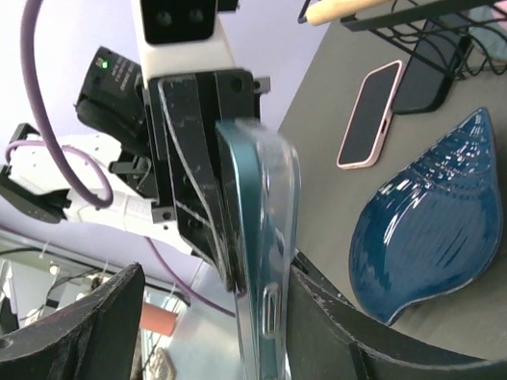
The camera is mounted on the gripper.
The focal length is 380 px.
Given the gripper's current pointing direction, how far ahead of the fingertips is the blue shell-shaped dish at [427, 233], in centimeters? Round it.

14

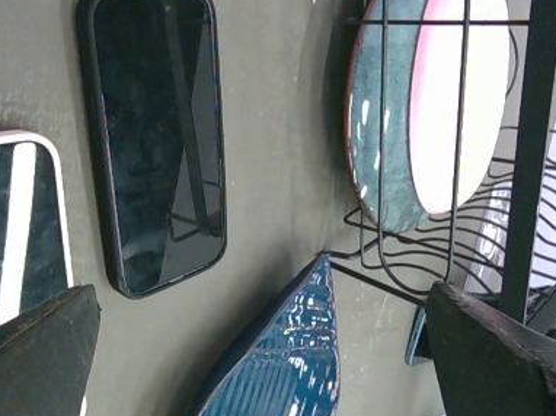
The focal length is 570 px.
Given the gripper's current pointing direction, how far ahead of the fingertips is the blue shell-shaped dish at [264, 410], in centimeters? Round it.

7

